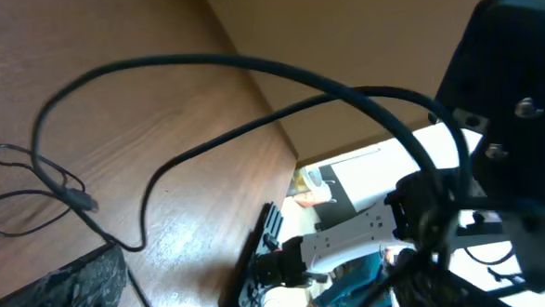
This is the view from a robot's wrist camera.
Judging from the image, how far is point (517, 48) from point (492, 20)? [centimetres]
1.3 centimeters.
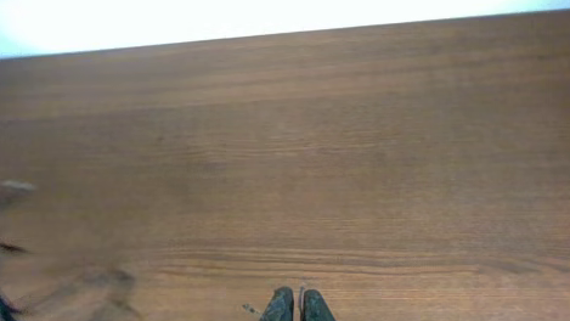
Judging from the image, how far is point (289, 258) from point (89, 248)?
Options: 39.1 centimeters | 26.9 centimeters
26.9 centimeters
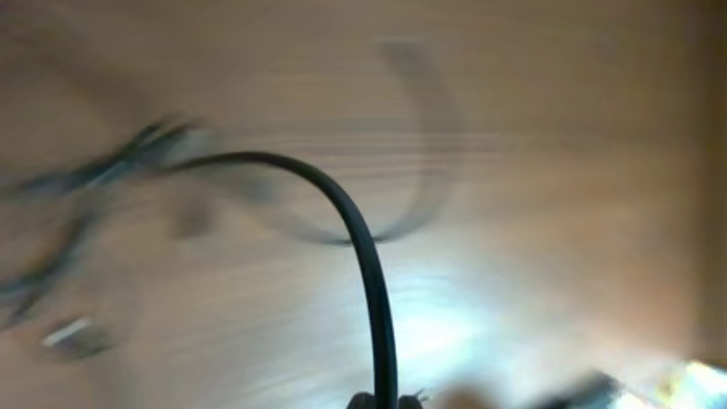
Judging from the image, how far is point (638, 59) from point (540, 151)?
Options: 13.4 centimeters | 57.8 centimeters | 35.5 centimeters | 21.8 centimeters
21.8 centimeters
